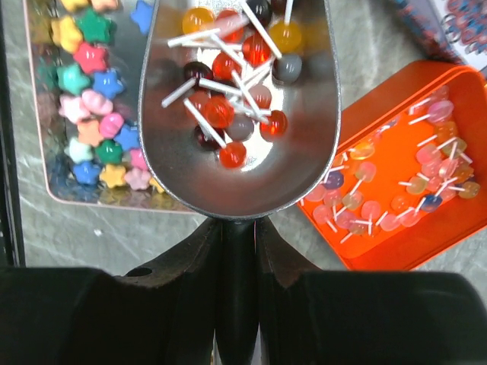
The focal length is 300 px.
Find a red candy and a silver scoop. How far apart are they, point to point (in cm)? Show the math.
Red candy: pixel (224, 65), depth: about 12.8 cm
Silver scoop: pixel (281, 170), depth: about 12.6 cm
Offset across the image: about 5.2 cm
Depth offset = 12.8 - 12.6 = 0.2 cm
Straight-line distance = sqrt(offset across the image^2 + depth offset^2) = sqrt(5.2^2 + 0.2^2) = 5.2 cm
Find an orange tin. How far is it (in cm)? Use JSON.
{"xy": [403, 249], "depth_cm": 35.3}
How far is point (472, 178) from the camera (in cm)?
33.6
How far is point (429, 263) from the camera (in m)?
0.42
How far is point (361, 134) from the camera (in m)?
0.25
